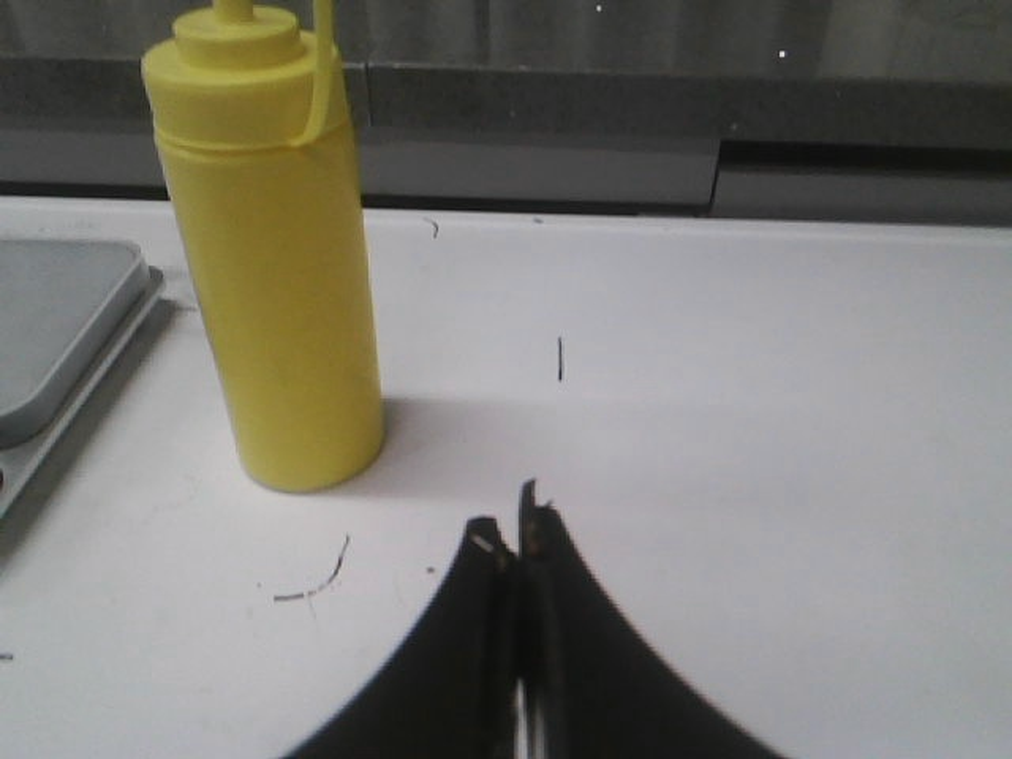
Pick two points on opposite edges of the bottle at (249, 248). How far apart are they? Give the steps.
Actual size ≈ 6.0 cm
Edges: (187, 259), (363, 229)
Size in the image = √((363 - 187)² + (259 - 229)²) = 179 px
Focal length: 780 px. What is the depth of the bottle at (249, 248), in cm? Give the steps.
Depth = focal length × actual size / size in the image = 780 × 6.0 / 179 = 26.1 cm
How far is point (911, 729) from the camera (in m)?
0.244
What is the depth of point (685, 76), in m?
0.469
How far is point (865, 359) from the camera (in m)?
0.403
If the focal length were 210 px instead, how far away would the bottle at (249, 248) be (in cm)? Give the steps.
Depth = focal length × actual size / size in the image = 210 × 6.0 / 179 = 7.0 cm
